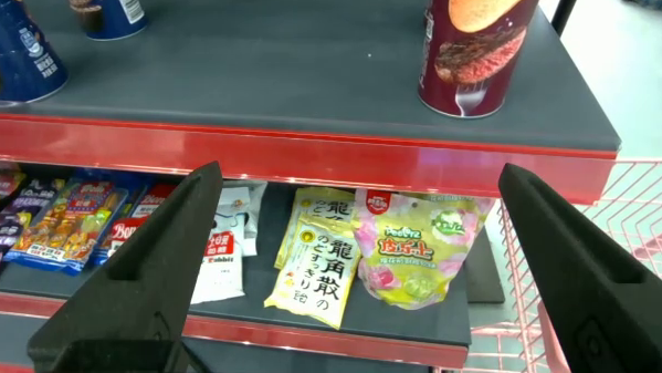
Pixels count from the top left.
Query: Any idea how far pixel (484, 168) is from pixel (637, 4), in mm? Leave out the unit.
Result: 3121
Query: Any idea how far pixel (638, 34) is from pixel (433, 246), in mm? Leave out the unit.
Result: 2624
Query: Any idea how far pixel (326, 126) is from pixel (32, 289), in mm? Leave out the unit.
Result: 679
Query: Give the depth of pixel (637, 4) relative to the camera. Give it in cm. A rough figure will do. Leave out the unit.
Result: 241
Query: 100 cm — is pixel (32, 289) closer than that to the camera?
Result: Yep
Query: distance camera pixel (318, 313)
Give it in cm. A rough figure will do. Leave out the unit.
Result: 58
